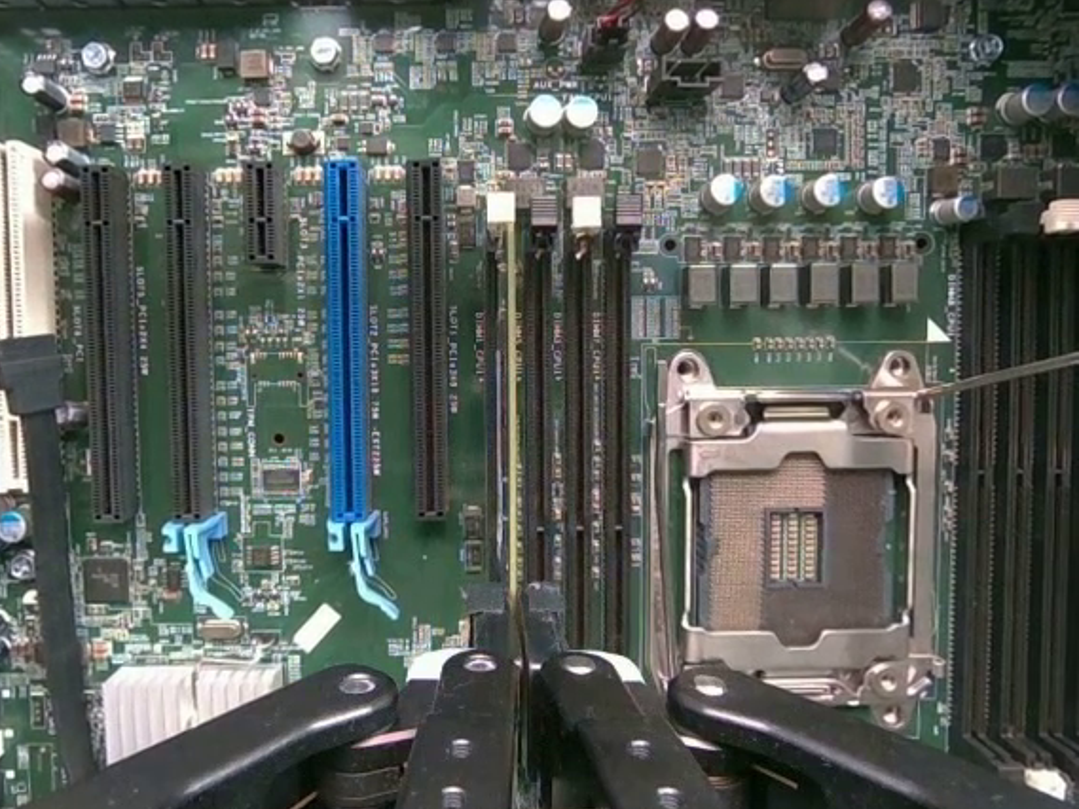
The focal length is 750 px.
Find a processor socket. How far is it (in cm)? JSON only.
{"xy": [797, 540], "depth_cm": 19.7}
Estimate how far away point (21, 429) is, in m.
0.178
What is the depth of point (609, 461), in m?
0.195
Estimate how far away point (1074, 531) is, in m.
0.197
